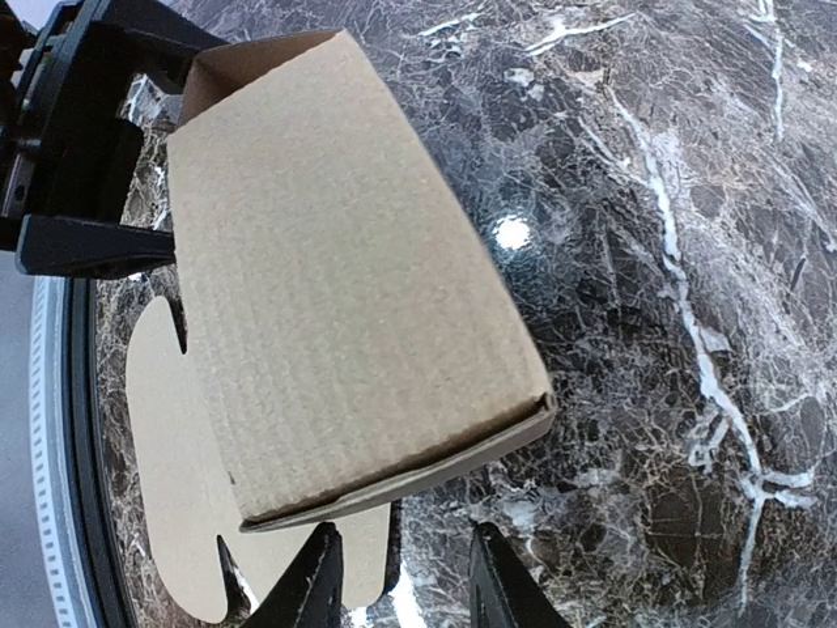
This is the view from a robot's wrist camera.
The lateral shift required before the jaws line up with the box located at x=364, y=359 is 7 mm to the left.
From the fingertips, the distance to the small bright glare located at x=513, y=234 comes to 130 mm.
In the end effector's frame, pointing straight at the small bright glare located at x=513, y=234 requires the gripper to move up.
